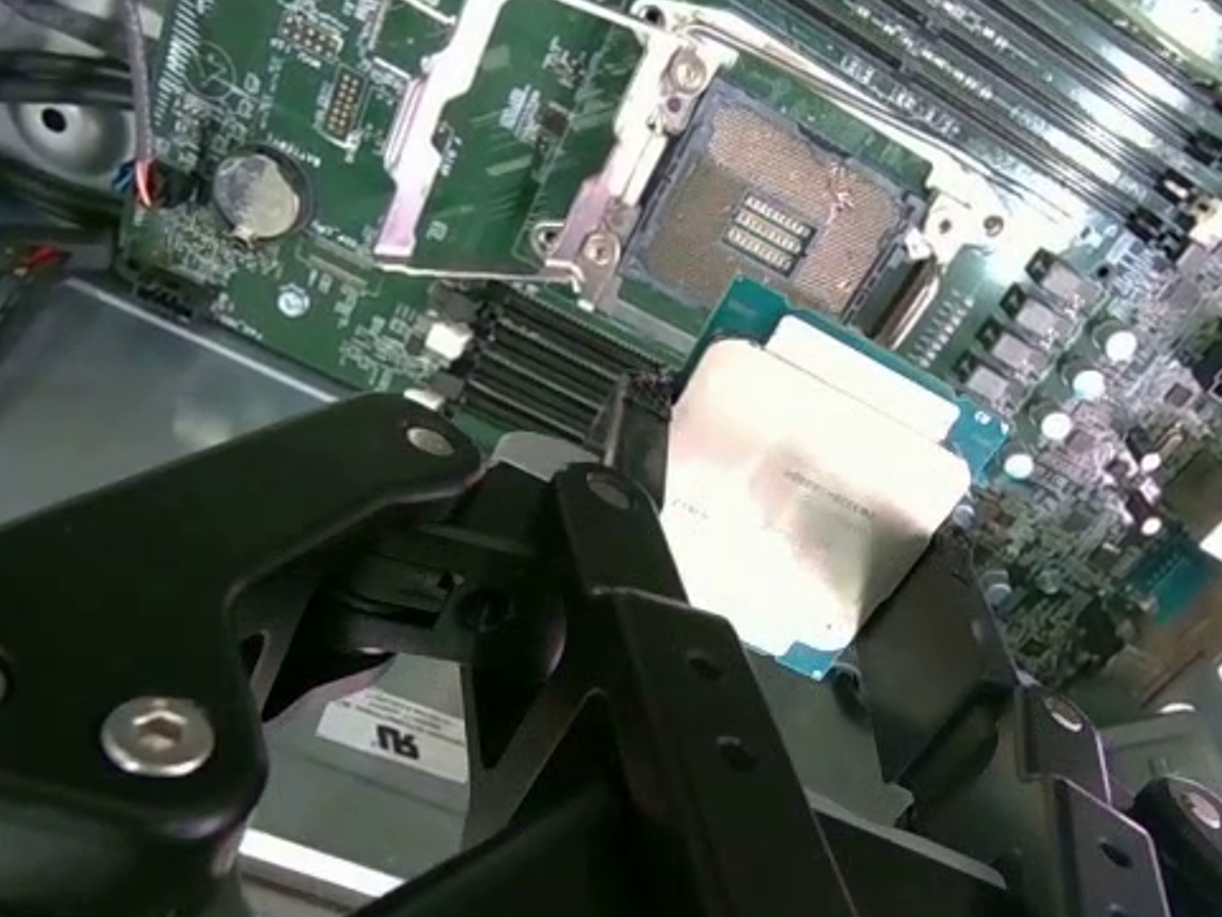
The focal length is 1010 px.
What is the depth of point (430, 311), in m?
0.258
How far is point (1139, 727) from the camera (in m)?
0.271
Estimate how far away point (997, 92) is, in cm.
22.7
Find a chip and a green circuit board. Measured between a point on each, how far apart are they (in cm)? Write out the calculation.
Chip: at (763, 204), depth ≈ 24.1 cm
Green circuit board: at (1083, 80), depth ≈ 22.5 cm
Offset in the image plane ≈ 7.5 cm
Depth offset = 24.1 - 22.5 = 1.6 cm
Distance = √(offset in the image plane² + depth offset²) = √(7.5² + 1.6²) = 7.7 cm
